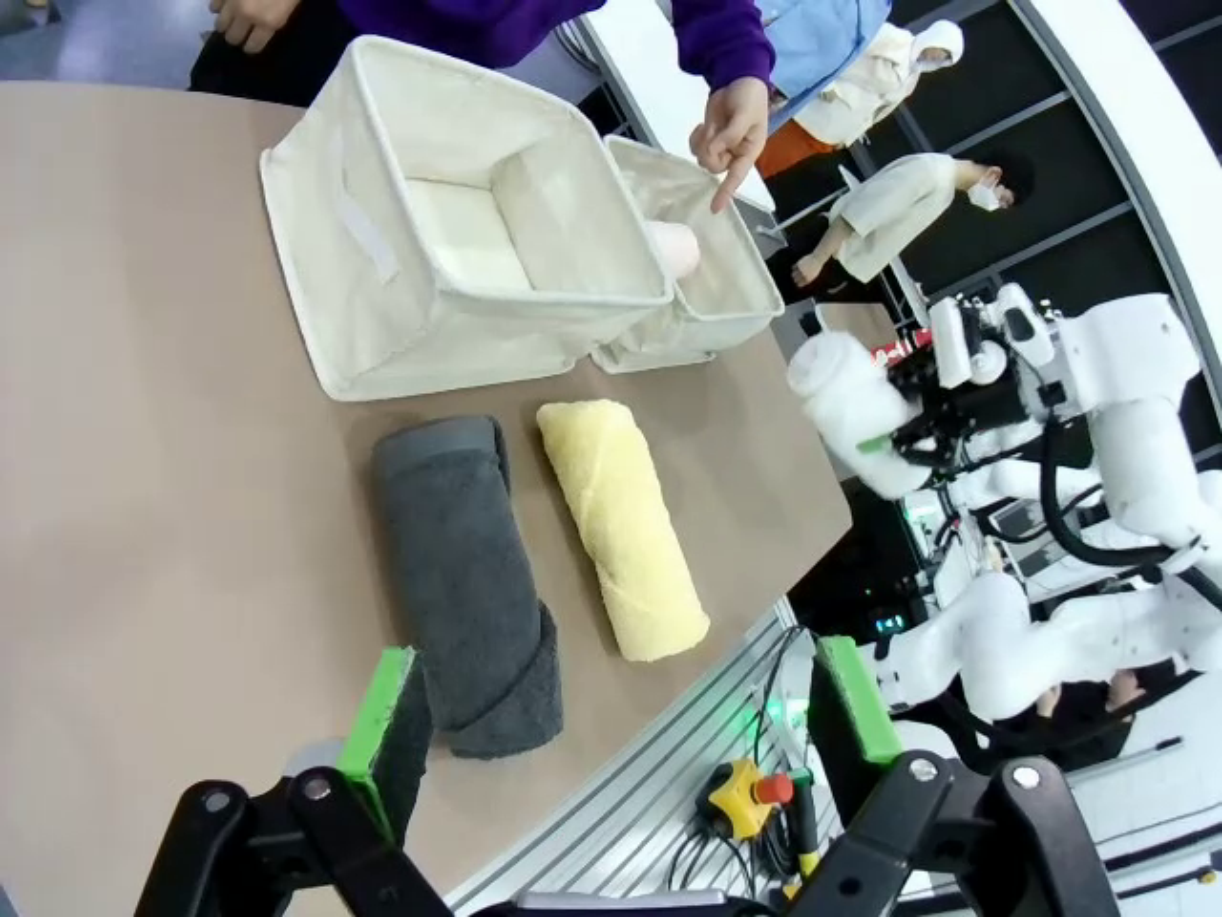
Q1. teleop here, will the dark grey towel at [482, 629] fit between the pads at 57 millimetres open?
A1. no

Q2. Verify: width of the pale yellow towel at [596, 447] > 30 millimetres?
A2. yes

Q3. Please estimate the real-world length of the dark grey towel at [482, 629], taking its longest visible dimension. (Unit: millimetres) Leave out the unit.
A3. 198

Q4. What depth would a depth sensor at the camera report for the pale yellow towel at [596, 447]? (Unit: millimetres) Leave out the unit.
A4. 547

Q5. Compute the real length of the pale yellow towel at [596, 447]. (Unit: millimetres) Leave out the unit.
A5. 212

